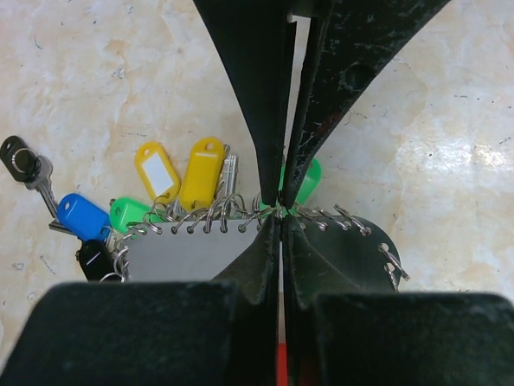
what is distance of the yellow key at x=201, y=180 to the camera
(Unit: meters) That's 0.201m.
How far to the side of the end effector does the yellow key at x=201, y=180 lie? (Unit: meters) Roughly 0.049m left.
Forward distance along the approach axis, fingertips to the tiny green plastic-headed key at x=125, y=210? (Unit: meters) About 0.042m along the axis.
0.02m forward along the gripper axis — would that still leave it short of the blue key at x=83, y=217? yes
